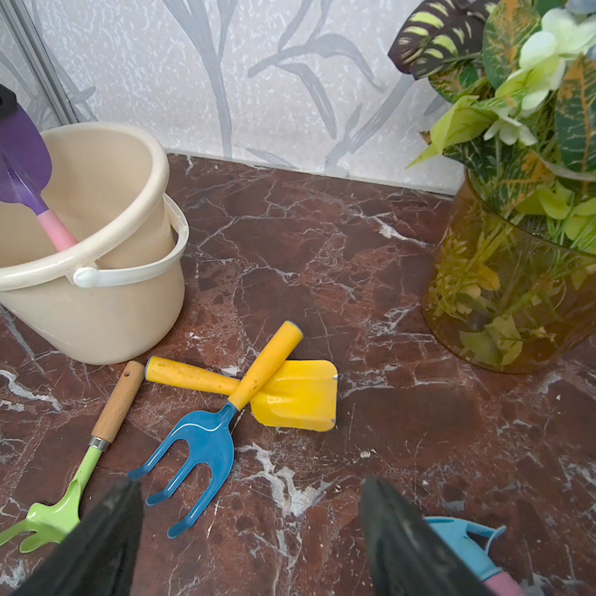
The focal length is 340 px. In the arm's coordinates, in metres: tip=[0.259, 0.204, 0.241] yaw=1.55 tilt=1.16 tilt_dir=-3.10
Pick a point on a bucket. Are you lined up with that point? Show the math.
Bucket: pixel (93, 319)
Spot straight below the gripper: (288, 560)
Offset right in the image ≈ -0.167 m
Offset up in the image ≈ 0.165 m
Image right, in the arm's axes = (cos(yaw), sin(yaw)) = (cos(1.55), sin(1.55)) = (0.021, 1.000)
Image up, in the arm's axes = (-sin(yaw), cos(yaw)) = (-1.000, 0.021)
Move = offset right · image right + offset up · image up = -0.167 · (0.021, 1.000) + 0.165 · (-1.000, 0.021) = (-0.169, -0.164) m
Target = tip + move = (0.259, 0.204) + (-0.169, -0.164) = (0.090, 0.040) m
Length of the move = √((-0.169)² + (-0.164)²) = 0.235 m
Lined up (within 0.02 m)? 0.235 ≥ 0.02, so no
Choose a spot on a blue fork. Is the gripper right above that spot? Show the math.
Blue fork: pixel (202, 448)
Spot straight below the gripper: (288, 560)
Offset right in the image ≈ -0.078 m
Offset up in the image ≈ 0.081 m
Image right, in the arm's axes = (cos(yaw), sin(yaw)) = (cos(1.55), sin(1.55)) = (0.021, 1.000)
Image up, in the arm's axes = (-sin(yaw), cos(yaw)) = (-1.000, 0.021)
Move = offset right · image right + offset up · image up = -0.078 · (0.021, 1.000) + 0.081 · (-1.000, 0.021) = (-0.083, -0.076) m
Target = tip + move = (0.259, 0.204) + (-0.083, -0.076) = (0.176, 0.128) m
Length of the move = √((-0.083)² + (-0.076)²) = 0.113 m
Lined up (within 0.02 m)? 0.113 ≥ 0.02, so no
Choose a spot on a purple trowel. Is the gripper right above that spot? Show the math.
Purple trowel: pixel (8, 152)
Spot straight below the gripper: (288, 560)
Offset right in the image ≈ -0.223 m
Offset up in the image ≈ 0.262 m
Image right, in the arm's axes = (cos(yaw), sin(yaw)) = (cos(1.55), sin(1.55)) = (0.021, 1.000)
Image up, in the arm's axes = (-sin(yaw), cos(yaw)) = (-1.000, 0.021)
Move = offset right · image right + offset up · image up = -0.223 · (0.021, 1.000) + 0.262 · (-1.000, 0.021) = (-0.267, -0.217) m
Target = tip + move = (0.259, 0.204) + (-0.267, -0.217) = (-0.008, -0.013) m
Length of the move = √((-0.267)² + (-0.217)²) = 0.344 m
Lined up (within 0.02 m)? 0.344 ≥ 0.02, so no
